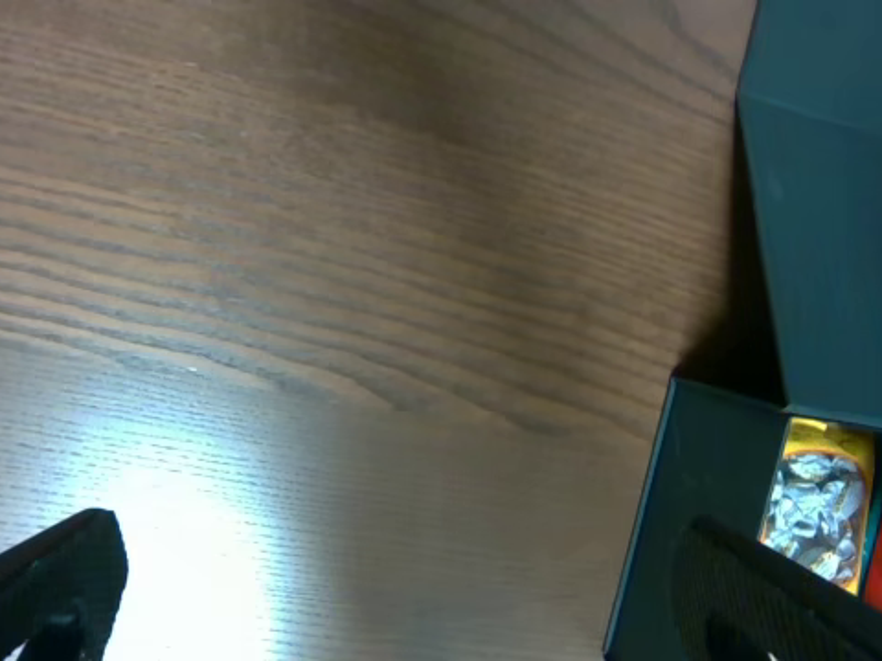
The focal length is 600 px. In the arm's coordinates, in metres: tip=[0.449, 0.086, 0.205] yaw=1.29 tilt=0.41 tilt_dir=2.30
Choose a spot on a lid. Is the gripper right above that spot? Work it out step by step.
Lid: pixel (859, 74)
Going straight down, the gripper lands at: (294, 353)
Error right in the image ~ 0.332 m
Error up in the image ~ 0.160 m
Image right, in the arm's axes = (cos(yaw), sin(yaw)) = (cos(1.29), sin(1.29)) = (0.277, 0.961)
Image up, in the arm's axes = (-sin(yaw), cos(yaw)) = (-0.961, 0.277)
Move = error right * image right + error up * image up = 0.332 * (0.277, 0.961) + 0.160 * (-0.961, 0.277) = (-0.062, 0.363) m
Goal = tip + move = (0.449, 0.086) + (-0.062, 0.363) = (0.387, 0.449) m
Distance to move = sqrt((-0.062)**2 + 0.363**2) = 0.368 m
Lined up (within 0.02 m)? 0.368 >= 0.02, so no
